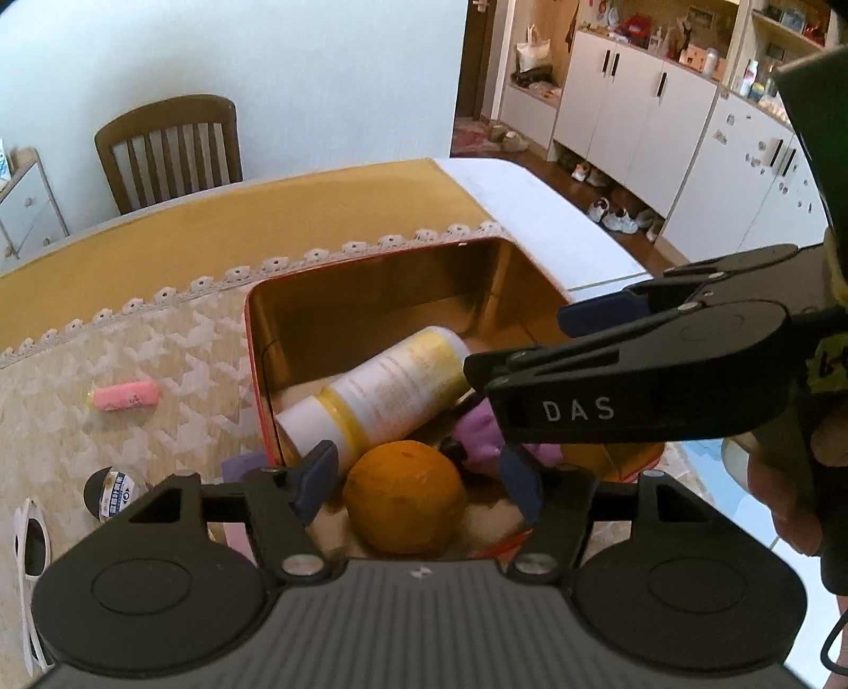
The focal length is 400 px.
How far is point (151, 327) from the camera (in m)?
0.272
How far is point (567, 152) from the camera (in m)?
2.288
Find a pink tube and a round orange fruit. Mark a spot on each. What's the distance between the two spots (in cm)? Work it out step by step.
Pink tube: at (139, 393), depth ≈ 22.0 cm
Round orange fruit: at (404, 491), depth ≈ 15.6 cm
Offset in the image plane ≈ 18.7 cm
Depth offset = 22.0 − 15.6 = 6.4 cm
Total distance = √(offset in the image plane² + depth offset²) = √(18.7² + 6.4²) = 19.8 cm
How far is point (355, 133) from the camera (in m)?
1.062
